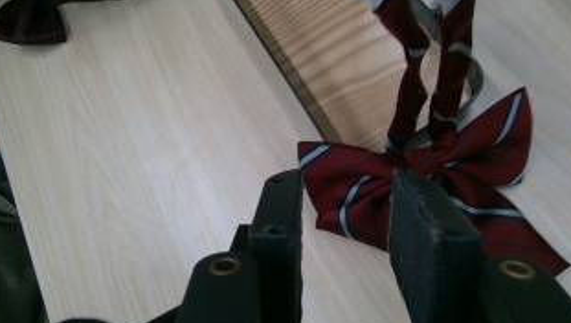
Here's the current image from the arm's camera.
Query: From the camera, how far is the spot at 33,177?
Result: The spot at 33,177 sits about 0.320 metres away.
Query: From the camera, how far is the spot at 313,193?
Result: The spot at 313,193 sits about 0.232 metres away.
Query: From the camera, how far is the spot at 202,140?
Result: The spot at 202,140 sits about 0.291 metres away.
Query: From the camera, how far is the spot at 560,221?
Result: The spot at 560,221 sits about 0.219 metres away.
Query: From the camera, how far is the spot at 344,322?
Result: The spot at 344,322 sits about 0.235 metres away.
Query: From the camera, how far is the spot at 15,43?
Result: The spot at 15,43 sits about 0.340 metres away.
